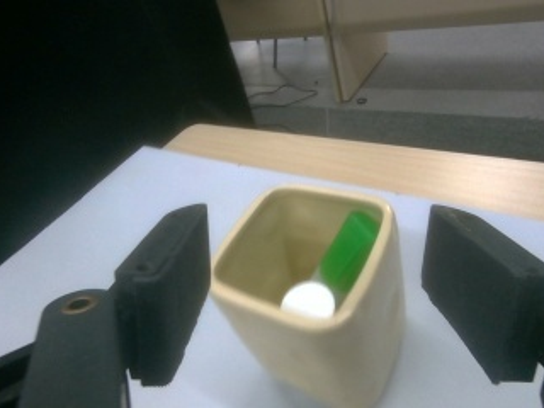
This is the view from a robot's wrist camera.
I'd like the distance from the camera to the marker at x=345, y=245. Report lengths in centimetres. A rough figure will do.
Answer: Looks like 19 centimetres.
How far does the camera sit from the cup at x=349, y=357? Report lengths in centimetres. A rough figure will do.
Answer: About 17 centimetres from the camera.
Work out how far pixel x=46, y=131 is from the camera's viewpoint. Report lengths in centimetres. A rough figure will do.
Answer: Estimated at 109 centimetres.
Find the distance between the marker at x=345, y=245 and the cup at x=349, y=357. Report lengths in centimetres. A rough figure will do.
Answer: Somewhere around 5 centimetres.
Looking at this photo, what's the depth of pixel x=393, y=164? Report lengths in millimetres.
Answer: Around 411 millimetres.
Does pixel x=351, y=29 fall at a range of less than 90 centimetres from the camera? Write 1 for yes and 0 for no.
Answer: 0
